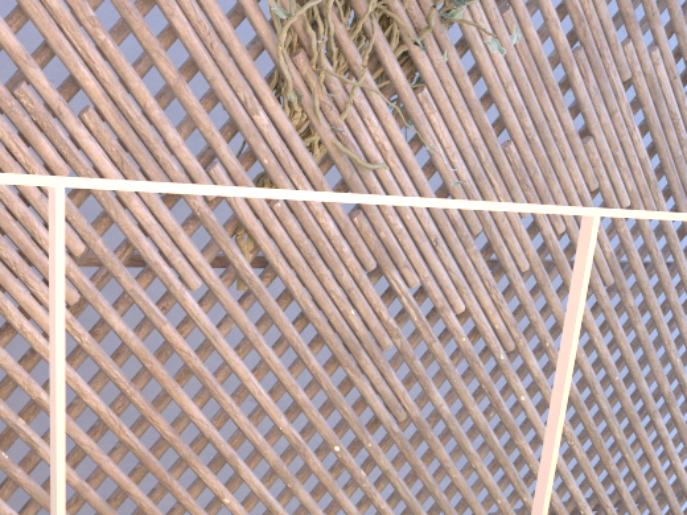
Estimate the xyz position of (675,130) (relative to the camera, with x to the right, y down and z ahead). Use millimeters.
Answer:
(952, -326, 3551)

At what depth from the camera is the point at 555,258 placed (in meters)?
3.31

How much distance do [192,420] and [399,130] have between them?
0.86 meters

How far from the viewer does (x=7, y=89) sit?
91.4 inches

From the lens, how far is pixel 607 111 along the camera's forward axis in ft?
11.0

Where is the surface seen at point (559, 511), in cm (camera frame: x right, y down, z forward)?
(70, 79, 348)

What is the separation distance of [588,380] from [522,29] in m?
1.02

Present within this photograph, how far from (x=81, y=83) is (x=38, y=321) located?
468 millimetres

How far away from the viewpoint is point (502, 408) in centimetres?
325

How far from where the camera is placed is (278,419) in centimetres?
274

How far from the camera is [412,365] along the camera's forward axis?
118 inches

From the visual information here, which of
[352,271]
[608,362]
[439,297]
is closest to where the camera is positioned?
[352,271]

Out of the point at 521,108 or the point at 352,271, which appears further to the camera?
the point at 521,108

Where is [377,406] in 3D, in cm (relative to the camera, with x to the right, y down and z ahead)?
(9, 38, 294)

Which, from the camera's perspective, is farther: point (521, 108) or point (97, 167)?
point (521, 108)

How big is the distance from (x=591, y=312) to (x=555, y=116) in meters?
0.58

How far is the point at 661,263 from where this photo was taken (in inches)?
142

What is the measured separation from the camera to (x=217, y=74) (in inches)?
100

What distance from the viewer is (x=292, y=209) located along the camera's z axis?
272 centimetres

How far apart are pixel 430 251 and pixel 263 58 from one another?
1492 millimetres

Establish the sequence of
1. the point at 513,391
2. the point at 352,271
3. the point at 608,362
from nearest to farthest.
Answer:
the point at 352,271 → the point at 513,391 → the point at 608,362

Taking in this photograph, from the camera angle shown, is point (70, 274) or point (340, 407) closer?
point (70, 274)

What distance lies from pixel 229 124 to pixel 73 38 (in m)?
0.43
